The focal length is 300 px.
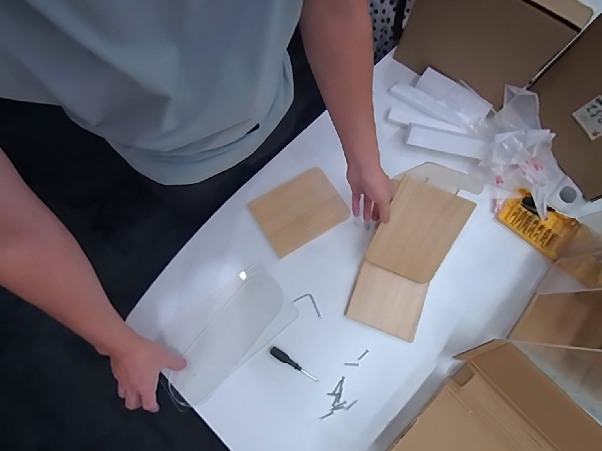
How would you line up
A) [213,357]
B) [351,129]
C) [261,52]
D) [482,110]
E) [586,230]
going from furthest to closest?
[482,110] → [586,230] → [213,357] → [351,129] → [261,52]

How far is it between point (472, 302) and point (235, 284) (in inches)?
21.46

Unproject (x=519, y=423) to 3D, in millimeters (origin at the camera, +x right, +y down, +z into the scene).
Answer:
(436, 396, 608)

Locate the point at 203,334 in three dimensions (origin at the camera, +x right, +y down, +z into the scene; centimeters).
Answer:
(-20.6, 23.2, 64.5)

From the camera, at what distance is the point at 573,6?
0.595 m

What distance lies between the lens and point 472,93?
32.16 inches

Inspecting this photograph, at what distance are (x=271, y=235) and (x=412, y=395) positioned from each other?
0.458 m

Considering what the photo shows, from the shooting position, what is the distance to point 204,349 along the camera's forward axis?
2.081 feet

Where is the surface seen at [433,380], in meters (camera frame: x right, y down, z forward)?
(0.276, 0.322, 0.633)

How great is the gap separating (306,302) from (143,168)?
424 millimetres

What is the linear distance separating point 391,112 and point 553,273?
55.3 centimetres

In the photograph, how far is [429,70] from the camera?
0.832m

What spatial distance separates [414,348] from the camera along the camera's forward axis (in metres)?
0.657

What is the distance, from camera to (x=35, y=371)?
1.305 meters

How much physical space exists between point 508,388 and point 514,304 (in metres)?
0.187

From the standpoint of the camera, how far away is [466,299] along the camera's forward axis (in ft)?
2.319

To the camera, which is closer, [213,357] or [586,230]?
[213,357]

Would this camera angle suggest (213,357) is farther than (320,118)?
No

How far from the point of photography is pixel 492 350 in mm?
602

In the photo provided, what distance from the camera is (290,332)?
0.650 m

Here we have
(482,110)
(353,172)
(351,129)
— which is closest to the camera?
(351,129)

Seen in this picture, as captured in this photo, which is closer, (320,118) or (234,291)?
(234,291)

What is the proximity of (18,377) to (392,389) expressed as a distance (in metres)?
1.519
